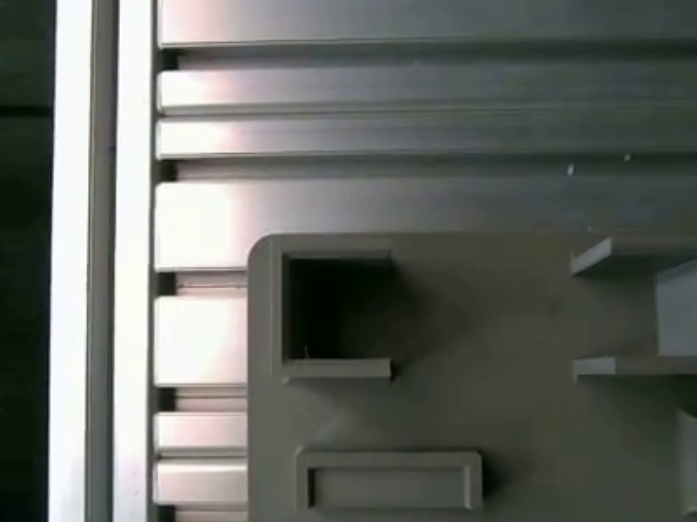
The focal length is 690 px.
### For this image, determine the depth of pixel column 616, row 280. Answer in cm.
22.4 cm.

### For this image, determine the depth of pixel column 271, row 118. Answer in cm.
24.7 cm.

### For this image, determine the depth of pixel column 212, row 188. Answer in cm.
24.4 cm.

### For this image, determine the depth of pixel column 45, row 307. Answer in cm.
112.1 cm.

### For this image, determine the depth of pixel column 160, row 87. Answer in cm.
25.2 cm.

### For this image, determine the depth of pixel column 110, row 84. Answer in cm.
25.4 cm.

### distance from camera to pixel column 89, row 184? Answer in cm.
24.6 cm.

